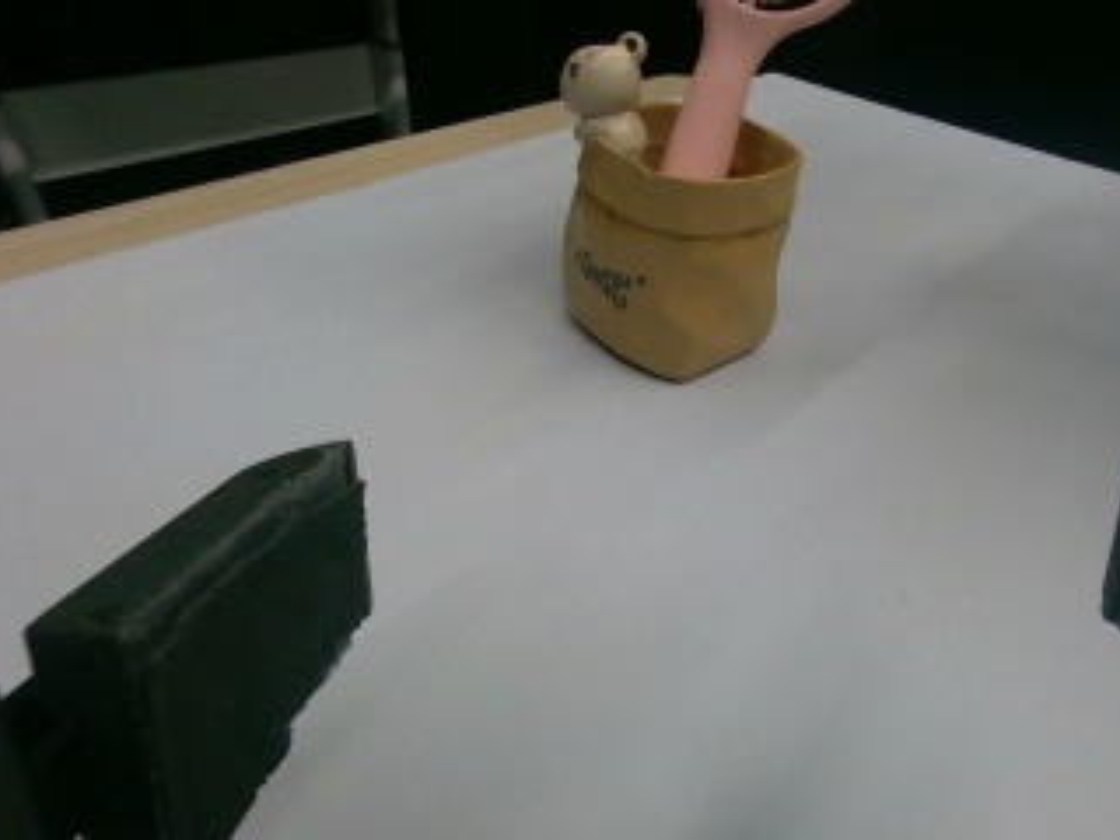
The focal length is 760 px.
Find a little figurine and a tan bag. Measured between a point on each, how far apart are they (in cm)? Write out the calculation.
Little figurine: pixel (600, 78), depth ≈ 24.5 cm
Tan bag: pixel (677, 239), depth ≈ 24.5 cm
Gap in the image plane ≈ 5.8 cm
Depth gap = 24.5 − 24.5 = 0.0 cm
Total distance = √(gap in the image plane² + depth gap²) = √(5.8² + 0.0²) = 5.8 cm
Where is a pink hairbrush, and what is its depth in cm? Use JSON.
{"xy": [708, 141], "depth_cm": 26.3}
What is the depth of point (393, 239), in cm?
35.0
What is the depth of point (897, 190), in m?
0.459
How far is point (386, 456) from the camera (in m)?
0.238
